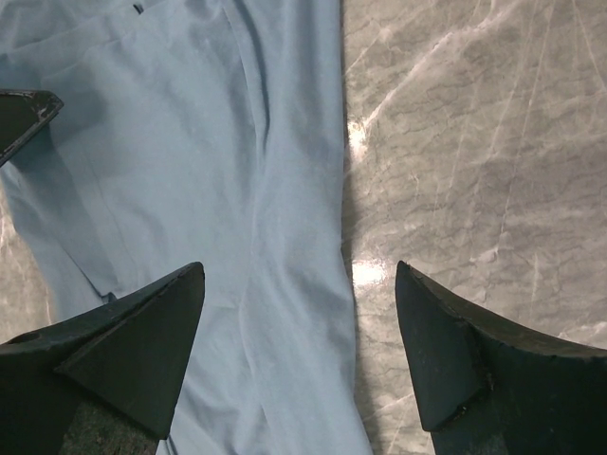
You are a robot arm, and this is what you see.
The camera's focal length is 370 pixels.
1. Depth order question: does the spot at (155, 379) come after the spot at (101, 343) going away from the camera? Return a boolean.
true
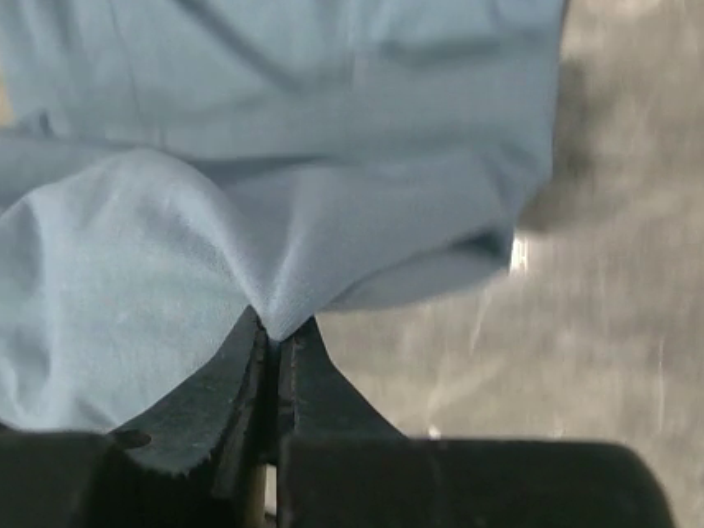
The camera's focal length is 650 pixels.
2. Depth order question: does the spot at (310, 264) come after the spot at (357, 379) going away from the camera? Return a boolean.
false
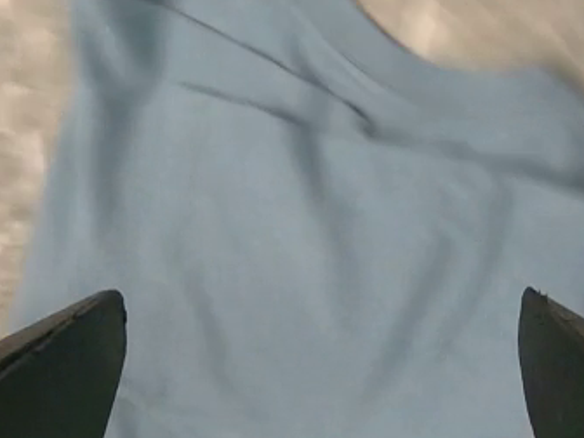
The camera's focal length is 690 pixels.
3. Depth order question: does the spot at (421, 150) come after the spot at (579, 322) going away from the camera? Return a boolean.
true
